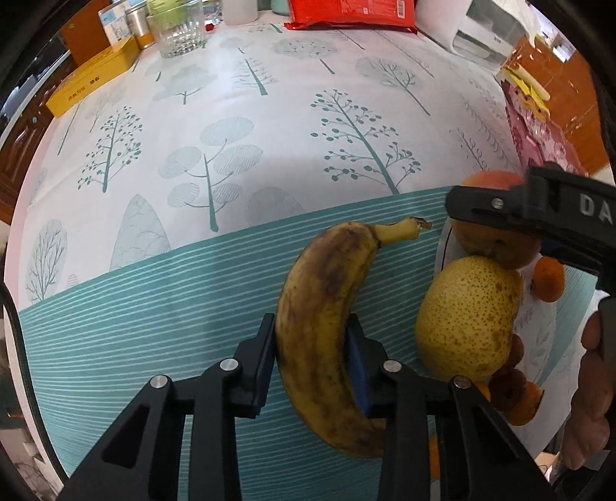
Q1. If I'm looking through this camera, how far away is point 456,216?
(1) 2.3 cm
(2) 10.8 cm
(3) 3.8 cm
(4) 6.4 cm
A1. 2

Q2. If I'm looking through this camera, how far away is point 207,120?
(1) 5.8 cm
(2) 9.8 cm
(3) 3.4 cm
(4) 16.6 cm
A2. 4

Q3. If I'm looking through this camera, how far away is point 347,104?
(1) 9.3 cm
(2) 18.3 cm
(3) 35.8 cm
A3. 2

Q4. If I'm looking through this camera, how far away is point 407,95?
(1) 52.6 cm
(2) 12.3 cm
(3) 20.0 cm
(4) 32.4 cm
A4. 3

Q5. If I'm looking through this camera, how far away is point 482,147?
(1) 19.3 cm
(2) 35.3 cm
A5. 1

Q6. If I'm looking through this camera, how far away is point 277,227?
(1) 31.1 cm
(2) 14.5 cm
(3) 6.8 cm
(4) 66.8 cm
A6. 2

